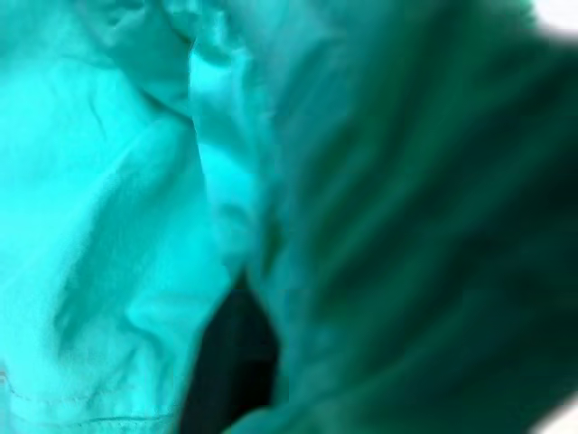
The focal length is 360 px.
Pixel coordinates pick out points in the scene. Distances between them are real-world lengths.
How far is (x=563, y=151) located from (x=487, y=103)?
0.016m

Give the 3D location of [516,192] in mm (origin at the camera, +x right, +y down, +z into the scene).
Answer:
(42, -4, 63)

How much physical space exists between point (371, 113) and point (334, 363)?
0.151ft

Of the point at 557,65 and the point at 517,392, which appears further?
the point at 557,65

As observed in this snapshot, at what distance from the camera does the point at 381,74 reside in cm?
7.0

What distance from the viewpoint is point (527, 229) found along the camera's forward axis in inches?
2.46

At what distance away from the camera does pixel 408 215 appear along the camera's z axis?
0.199 ft

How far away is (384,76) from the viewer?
7.0cm

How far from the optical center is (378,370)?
0.169ft

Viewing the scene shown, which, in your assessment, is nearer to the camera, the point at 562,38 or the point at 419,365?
the point at 419,365

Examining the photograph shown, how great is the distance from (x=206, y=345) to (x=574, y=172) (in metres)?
0.073

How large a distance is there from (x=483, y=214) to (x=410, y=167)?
0.050 ft

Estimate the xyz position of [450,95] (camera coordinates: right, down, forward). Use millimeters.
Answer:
(31, -23, 67)

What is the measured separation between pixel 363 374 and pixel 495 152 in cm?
4.6

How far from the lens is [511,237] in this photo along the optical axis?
0.062m

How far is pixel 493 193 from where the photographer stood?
6.3 centimetres

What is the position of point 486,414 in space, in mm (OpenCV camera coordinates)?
(29, 29, 51)

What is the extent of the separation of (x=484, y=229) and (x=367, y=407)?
36mm

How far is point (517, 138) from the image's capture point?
0.065 meters

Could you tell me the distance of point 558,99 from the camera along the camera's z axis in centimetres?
6.4
